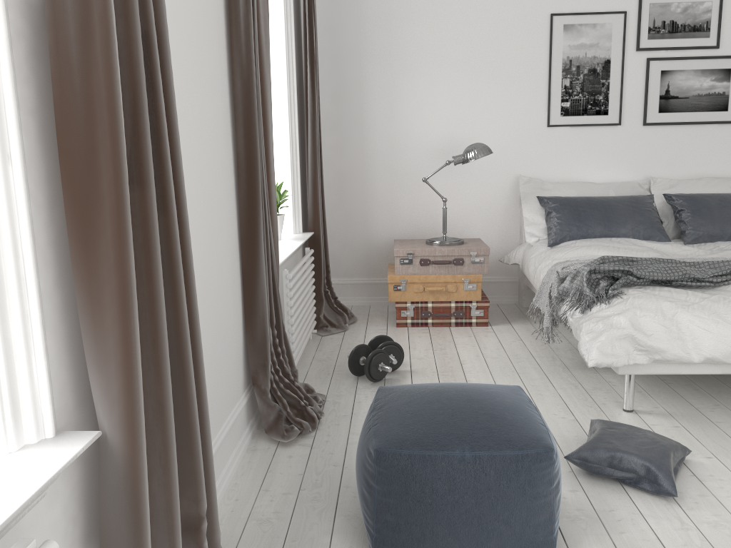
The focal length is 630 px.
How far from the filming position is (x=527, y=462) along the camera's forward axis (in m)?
1.74

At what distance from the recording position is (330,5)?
185 inches

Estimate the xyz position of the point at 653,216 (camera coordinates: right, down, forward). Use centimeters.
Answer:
(195, -39, 429)

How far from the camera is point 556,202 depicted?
443 centimetres

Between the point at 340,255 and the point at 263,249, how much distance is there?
2.42 meters

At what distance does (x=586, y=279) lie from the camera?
10.1ft

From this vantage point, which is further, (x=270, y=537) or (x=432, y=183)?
(x=432, y=183)

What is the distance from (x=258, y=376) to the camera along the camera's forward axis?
2655mm

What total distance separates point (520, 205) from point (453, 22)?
1.45 metres

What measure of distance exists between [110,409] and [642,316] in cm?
229

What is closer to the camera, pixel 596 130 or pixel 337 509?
pixel 337 509

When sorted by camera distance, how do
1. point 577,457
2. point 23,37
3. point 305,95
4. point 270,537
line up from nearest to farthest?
point 23,37 → point 270,537 → point 577,457 → point 305,95

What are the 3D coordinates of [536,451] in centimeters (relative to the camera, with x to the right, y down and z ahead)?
(47, 49, 175)

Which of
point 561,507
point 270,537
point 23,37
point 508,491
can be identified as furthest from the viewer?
point 561,507

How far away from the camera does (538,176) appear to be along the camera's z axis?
486 centimetres

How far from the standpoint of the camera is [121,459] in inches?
46.5

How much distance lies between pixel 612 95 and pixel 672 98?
0.44 meters

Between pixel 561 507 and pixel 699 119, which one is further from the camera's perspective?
pixel 699 119

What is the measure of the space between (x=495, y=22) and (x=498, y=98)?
0.55m

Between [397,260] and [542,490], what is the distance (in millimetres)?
2661

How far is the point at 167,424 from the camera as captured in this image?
1.31 meters

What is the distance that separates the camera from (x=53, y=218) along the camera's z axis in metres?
1.19

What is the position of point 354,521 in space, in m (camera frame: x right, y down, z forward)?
(-0.04, 0.81, 2.07)
